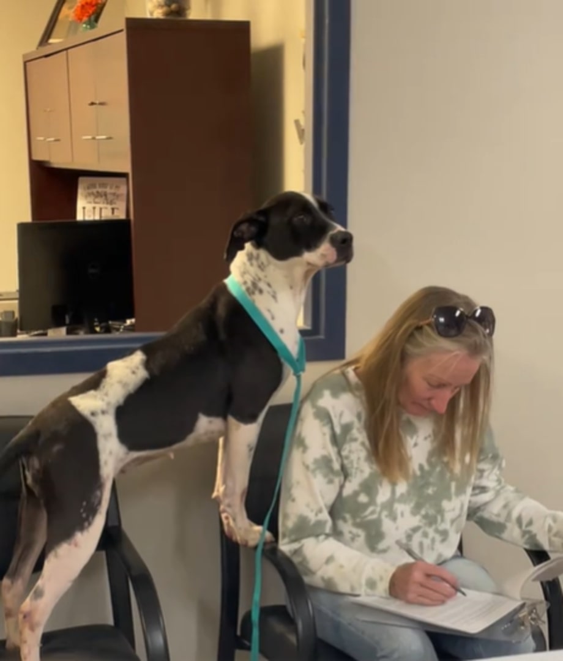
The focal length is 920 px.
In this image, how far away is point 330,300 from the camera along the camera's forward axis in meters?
2.14

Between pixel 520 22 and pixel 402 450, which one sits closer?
pixel 402 450

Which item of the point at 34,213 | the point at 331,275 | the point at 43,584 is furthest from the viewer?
the point at 34,213

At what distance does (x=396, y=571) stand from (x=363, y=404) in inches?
12.8

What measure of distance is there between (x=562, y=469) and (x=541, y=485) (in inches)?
2.8

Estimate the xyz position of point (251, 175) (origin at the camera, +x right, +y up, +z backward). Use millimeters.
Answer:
(-106, 541, -3205)

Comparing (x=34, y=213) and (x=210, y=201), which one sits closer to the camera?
(x=210, y=201)

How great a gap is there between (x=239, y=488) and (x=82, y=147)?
7.71ft

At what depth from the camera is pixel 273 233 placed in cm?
157

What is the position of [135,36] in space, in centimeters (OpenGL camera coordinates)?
(-47, 94, -294)

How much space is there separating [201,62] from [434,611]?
199 centimetres

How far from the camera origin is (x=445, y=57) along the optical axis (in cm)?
215

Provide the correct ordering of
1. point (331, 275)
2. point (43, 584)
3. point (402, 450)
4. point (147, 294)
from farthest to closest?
point (147, 294), point (331, 275), point (402, 450), point (43, 584)

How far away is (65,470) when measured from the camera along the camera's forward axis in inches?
59.7

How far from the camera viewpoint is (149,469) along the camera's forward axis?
6.93ft

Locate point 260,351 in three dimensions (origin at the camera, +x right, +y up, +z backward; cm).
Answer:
(-4, -4, -157)

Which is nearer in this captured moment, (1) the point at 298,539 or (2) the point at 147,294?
(1) the point at 298,539

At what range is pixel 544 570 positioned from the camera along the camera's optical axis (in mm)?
1619

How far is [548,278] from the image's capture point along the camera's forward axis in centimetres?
233

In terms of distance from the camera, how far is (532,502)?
1.93 meters

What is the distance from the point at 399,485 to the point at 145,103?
170cm

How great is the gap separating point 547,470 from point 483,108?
37.6 inches

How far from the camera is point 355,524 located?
179 centimetres
